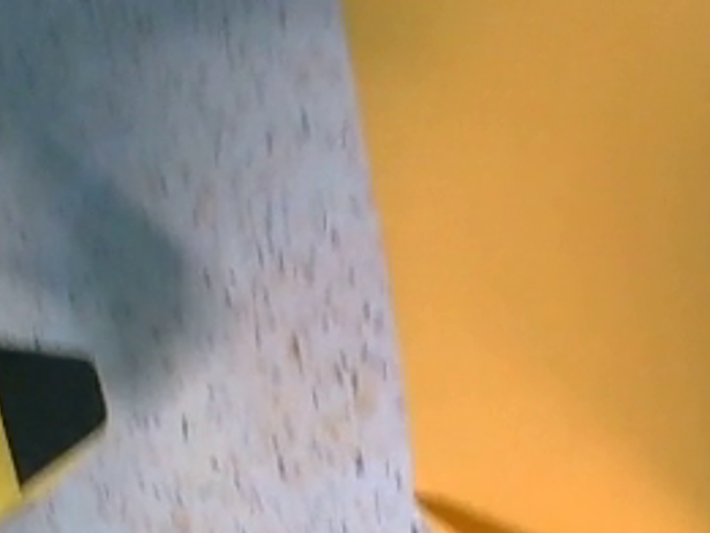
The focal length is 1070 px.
Question: Is the point at column 393, row 172 more in the foreground than the point at column 31, row 488?
Answer: Yes.

Question: At what distance from the camera does the point at column 6, row 354 appear? No need to be exact.
Answer: 21 cm.

Question: From where the camera sits, does the point at column 319, row 368 lie nearer than the point at column 178, row 512?
Answer: Yes.

Question: What depth would a depth sensor at the camera report for the point at column 131, row 256? No need to be exact.
Answer: 24 cm.

